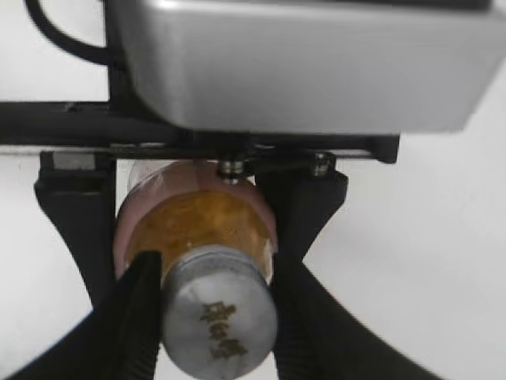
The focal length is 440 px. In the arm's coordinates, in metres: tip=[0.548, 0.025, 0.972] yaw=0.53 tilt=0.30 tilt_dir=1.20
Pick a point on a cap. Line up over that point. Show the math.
Cap: pixel (219, 325)
Spot straight below the gripper: (219, 288)
Offset right in the picture: about -0.006 m
Offset up in the picture: about 0.002 m
Picture right, in the arm's axes = (cos(yaw), sin(yaw)) = (cos(0.53), sin(0.53)) = (0.863, 0.506)
Picture up, in the arm's axes = (-sin(yaw), cos(yaw)) = (-0.506, 0.863)
Move = offset right * picture right + offset up * picture up = -0.006 * (0.863, 0.506) + 0.002 * (-0.506, 0.863) = (-0.006, -0.001) m
Goal = tip + move = (0.548, 0.025) + (-0.006, -0.001) = (0.542, 0.024) m
Length of the move = sqrt((-0.006)^2 + (-0.001)^2) = 0.006 m
Lined up already (within 0.02 m)? 0.006 < 0.02, so yes
